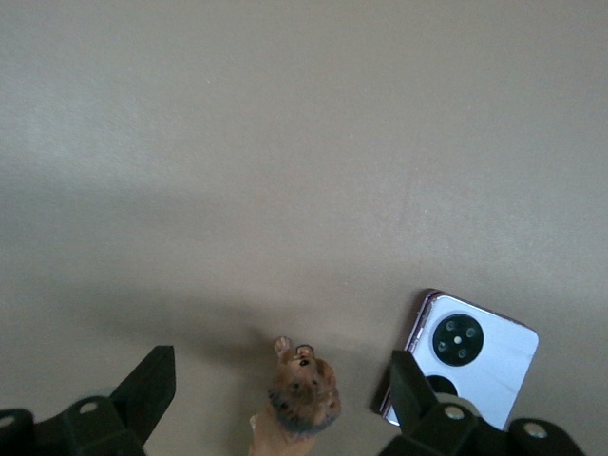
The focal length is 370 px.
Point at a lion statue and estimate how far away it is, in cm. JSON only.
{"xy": [302, 399], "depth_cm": 15.5}
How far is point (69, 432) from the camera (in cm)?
9.5
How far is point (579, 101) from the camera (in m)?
0.23
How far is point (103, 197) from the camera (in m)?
0.21
